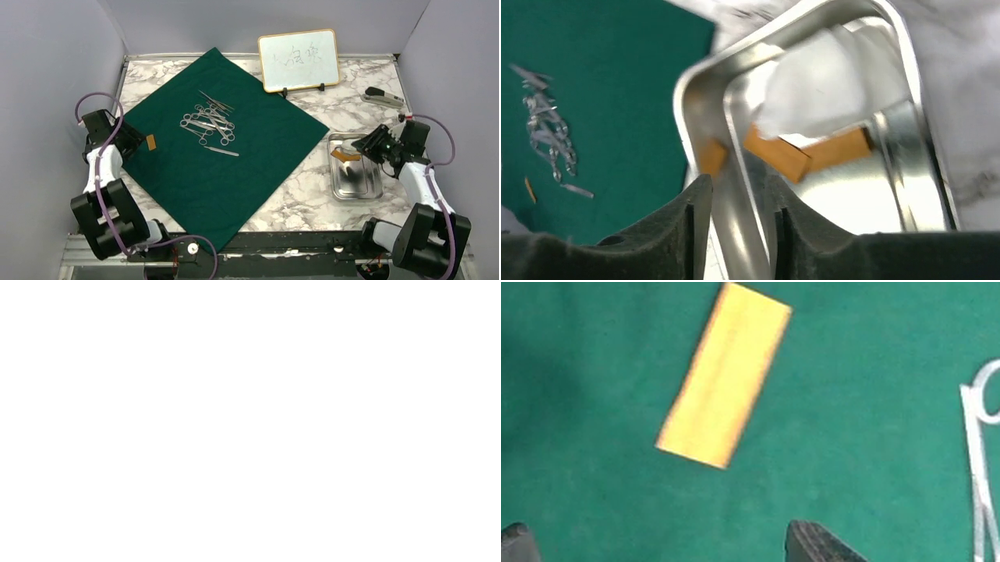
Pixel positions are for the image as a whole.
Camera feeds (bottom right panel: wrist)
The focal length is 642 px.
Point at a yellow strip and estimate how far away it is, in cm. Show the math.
Location: (726, 373)
Edges: (690, 458), (760, 294)
Size in the image = √((760 − 690)² + (458 − 294)²) = 178 px
Actual size ≈ 5.9 cm
Distance from the camera = focal length × actual size / size in the image = 642 × 5.9 / 178 = 21.3 cm
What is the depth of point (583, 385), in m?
0.194
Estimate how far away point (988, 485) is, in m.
0.288
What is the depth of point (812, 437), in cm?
23.7
